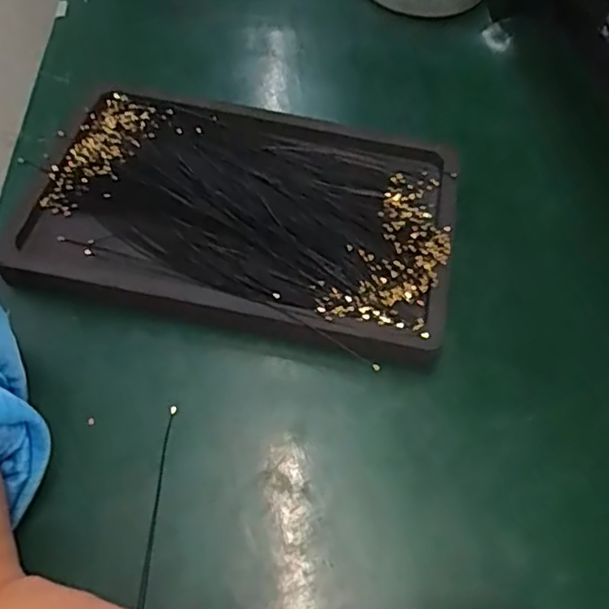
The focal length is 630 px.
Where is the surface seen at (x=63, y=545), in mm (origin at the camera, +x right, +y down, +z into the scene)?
(-106, 106, 286)

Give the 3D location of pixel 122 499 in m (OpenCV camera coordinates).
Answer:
(-0.084, 0.090, 0.298)

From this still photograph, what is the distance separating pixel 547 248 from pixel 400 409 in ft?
0.476

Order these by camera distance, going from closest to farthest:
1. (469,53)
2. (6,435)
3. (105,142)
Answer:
(6,435) → (105,142) → (469,53)

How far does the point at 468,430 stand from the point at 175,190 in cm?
20.9

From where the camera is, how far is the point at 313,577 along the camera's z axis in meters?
0.283

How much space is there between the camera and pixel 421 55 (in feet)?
1.543

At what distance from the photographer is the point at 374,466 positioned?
31.1cm

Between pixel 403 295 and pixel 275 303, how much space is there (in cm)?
7.1

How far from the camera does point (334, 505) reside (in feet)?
0.983

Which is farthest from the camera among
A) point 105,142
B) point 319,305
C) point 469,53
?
point 469,53

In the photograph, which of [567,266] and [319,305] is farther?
[567,266]

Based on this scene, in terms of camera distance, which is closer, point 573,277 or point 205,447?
point 205,447

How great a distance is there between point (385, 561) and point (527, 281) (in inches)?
6.89

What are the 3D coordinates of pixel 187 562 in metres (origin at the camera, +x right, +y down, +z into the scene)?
(-0.051, 0.112, 0.282)

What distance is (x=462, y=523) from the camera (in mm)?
298

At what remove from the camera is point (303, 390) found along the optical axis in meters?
0.324

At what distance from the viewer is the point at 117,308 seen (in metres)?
0.339

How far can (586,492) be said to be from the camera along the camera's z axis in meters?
0.304

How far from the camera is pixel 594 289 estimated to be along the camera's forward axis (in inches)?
14.49

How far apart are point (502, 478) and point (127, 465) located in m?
0.181

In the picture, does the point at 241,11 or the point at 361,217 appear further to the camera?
the point at 241,11

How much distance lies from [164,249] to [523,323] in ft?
0.669
